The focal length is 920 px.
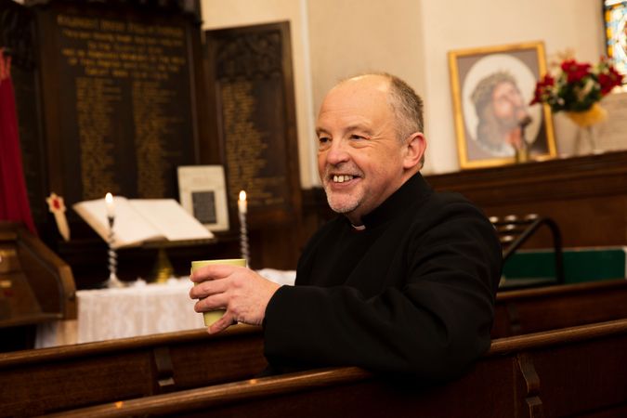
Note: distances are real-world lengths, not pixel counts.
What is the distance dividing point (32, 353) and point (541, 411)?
143 cm

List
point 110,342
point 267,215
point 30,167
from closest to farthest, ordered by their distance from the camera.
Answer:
point 110,342 < point 30,167 < point 267,215

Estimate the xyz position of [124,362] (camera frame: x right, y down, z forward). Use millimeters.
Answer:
(-593, 481, 2873)

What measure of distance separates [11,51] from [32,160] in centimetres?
76

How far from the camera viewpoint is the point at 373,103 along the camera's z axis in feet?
7.91

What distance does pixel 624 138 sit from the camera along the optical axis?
808cm

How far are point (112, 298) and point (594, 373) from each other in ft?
9.10

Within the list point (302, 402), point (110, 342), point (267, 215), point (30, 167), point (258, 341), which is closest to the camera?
point (302, 402)

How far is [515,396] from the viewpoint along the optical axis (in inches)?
91.4

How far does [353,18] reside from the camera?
845 centimetres

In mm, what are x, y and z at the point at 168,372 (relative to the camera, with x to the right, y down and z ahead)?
(-468, 526, 2965)

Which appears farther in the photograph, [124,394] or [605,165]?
[605,165]

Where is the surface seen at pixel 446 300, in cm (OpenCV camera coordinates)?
(28, 20, 196)

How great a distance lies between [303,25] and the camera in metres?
8.48

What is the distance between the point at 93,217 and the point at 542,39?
4955mm

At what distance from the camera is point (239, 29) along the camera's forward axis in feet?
24.7

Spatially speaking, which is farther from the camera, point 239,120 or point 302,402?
point 239,120

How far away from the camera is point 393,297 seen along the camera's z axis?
1.99 m

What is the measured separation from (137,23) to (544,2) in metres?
3.90

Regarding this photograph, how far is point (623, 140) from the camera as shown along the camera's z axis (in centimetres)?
808

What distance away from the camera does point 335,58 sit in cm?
841

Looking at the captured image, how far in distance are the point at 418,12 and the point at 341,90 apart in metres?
6.45

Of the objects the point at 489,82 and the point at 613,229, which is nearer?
the point at 613,229
